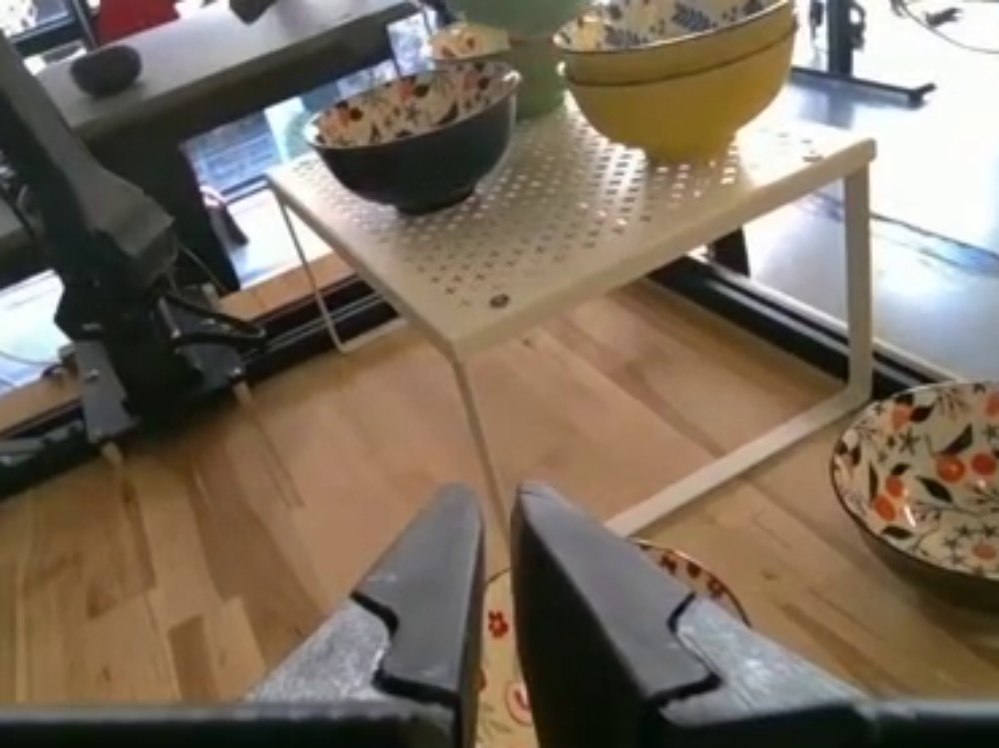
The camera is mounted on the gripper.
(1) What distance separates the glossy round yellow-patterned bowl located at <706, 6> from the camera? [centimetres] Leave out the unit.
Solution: 45.0
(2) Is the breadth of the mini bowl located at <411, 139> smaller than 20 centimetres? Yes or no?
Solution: yes
